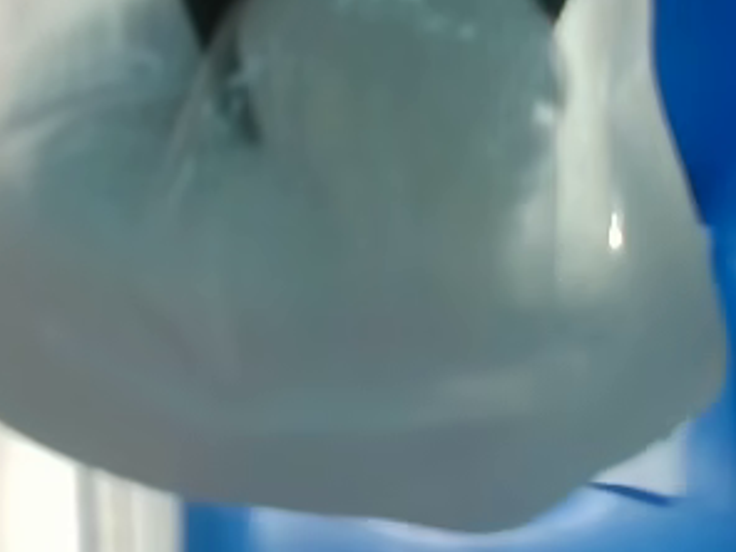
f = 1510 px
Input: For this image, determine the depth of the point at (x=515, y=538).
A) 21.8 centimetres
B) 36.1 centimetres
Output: B
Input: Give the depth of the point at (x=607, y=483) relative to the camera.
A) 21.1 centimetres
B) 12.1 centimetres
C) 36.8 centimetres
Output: C
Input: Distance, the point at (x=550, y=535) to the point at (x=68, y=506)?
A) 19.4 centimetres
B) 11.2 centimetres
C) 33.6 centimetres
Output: B
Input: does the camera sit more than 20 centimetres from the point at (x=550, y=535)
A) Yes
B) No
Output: A
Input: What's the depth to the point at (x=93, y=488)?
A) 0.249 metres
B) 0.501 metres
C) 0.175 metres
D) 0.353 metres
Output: D
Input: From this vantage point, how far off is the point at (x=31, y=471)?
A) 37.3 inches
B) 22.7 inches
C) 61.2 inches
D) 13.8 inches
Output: D
